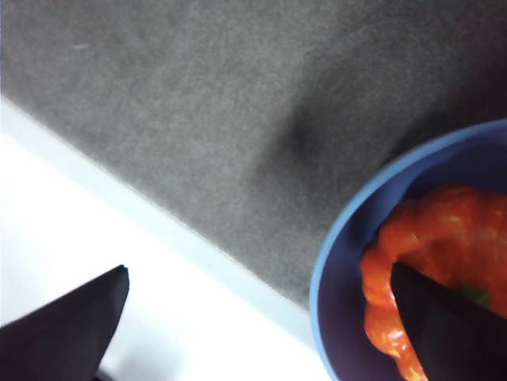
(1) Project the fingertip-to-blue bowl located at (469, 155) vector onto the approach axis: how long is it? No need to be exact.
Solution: 38 mm
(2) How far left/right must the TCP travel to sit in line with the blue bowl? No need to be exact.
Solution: right 85 mm
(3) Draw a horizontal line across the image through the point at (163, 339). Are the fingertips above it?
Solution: yes
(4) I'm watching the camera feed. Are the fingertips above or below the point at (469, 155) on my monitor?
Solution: below
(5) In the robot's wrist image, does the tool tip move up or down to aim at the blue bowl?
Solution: up
